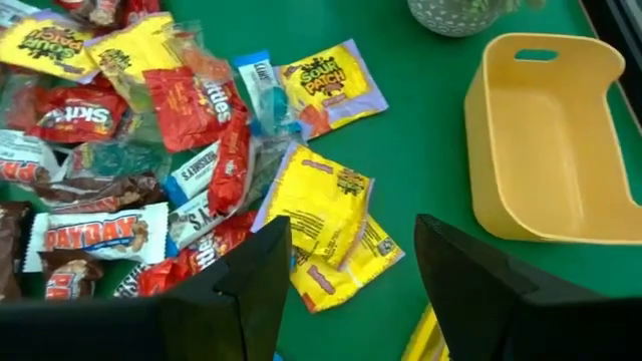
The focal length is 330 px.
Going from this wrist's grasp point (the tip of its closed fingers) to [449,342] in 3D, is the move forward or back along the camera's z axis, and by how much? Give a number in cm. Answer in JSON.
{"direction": "back", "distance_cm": 2.5}

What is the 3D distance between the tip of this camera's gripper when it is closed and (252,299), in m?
0.05

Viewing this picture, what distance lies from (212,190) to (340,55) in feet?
0.56

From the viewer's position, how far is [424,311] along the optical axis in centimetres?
22.5

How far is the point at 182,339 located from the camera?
4.0 cm

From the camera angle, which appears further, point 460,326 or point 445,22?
point 445,22

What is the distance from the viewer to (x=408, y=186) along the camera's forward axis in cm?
26.7

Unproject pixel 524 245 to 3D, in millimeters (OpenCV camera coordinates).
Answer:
(158, 50, 251)

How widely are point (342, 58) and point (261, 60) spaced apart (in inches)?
2.96

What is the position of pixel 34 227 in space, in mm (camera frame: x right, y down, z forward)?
(-210, 35, 238)

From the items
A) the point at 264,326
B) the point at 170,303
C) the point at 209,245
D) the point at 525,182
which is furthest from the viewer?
the point at 525,182

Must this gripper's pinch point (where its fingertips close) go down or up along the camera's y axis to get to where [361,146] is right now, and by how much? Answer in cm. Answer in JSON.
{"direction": "up", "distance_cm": 4.7}

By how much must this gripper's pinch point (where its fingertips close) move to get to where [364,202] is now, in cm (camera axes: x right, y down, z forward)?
(2.4, -0.2, 14.4)

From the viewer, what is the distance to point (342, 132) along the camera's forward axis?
283 millimetres

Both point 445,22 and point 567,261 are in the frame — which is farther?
point 445,22

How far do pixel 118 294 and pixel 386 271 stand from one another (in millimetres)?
193

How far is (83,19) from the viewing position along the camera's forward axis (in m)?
0.29

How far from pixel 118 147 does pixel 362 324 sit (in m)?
0.23

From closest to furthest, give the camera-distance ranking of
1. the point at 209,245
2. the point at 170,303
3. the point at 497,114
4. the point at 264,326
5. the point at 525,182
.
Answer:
the point at 170,303 < the point at 264,326 < the point at 209,245 < the point at 525,182 < the point at 497,114

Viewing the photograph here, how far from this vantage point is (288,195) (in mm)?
237

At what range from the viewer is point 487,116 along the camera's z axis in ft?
0.73

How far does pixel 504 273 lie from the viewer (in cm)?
6.7

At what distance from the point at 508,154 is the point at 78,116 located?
354mm

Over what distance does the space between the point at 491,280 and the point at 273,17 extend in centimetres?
32.9

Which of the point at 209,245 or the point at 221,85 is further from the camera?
the point at 221,85

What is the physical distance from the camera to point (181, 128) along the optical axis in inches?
10.55

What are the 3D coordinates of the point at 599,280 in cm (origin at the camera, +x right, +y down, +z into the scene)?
(20.9, 7.5, 24.2)
